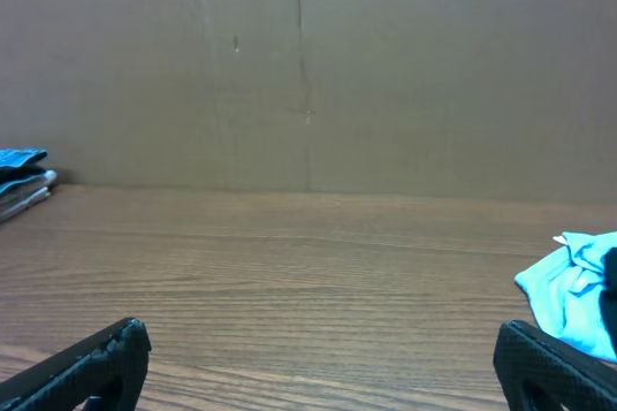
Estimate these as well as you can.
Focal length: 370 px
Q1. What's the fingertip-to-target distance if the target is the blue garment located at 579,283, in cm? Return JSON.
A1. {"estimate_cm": 40.2}

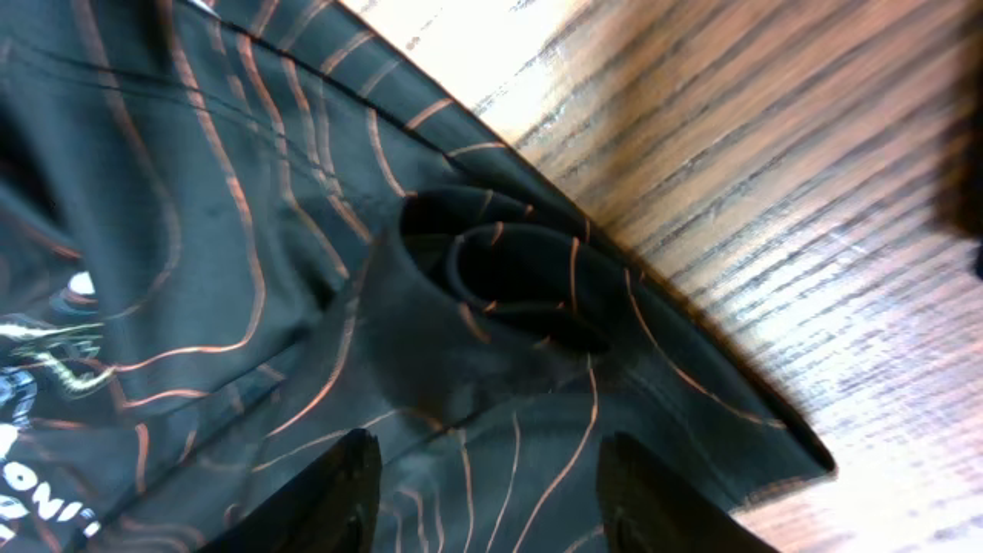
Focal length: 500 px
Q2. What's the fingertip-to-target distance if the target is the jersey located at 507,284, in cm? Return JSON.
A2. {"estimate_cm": 3.5}

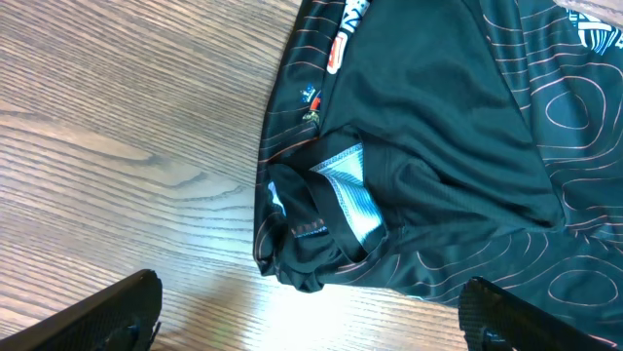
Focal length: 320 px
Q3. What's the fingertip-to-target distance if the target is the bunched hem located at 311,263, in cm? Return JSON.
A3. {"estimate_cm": 15.3}

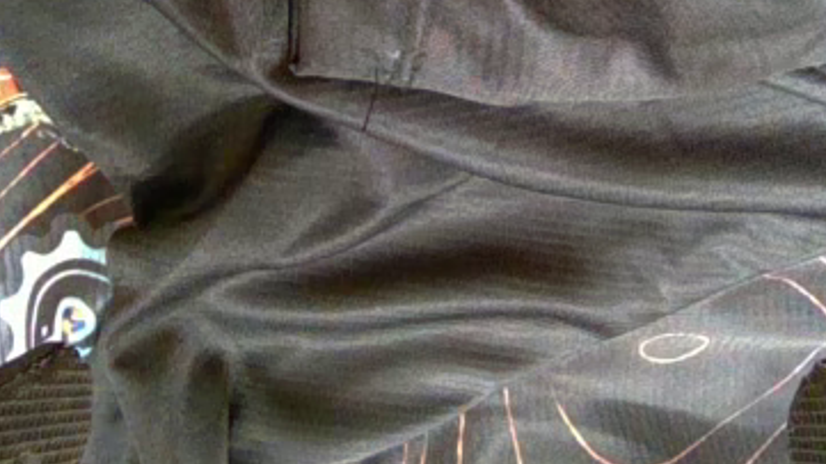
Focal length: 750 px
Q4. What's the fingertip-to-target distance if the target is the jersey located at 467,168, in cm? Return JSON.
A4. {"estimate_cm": 5.8}

